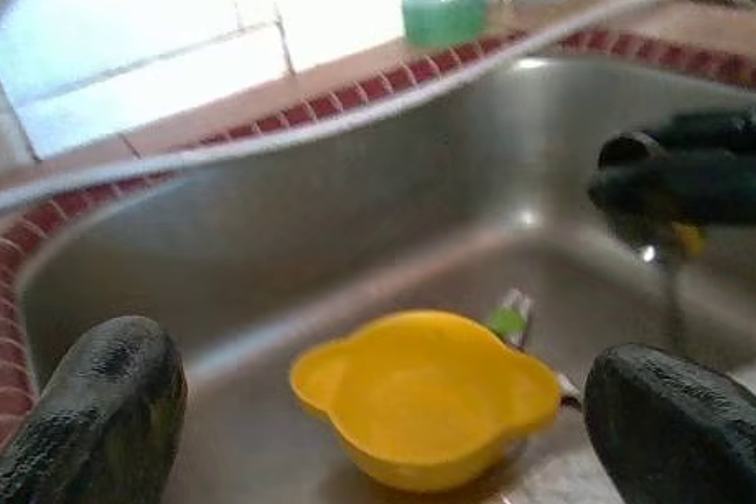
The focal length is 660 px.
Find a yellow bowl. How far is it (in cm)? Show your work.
Position in the image: (425, 394)
Opposite edges: (345, 447), (496, 338)
Apparent size = sqrt((496 - 345)^2 + (447 - 338)^2) = 186 px
Physical size ≈ 10.6 cm
Depth = focal length * physical size / apparent size = 660 * 10.6 / 186 = 37.6 cm
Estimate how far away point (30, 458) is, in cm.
6.5
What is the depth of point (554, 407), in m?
0.343
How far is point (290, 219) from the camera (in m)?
0.440
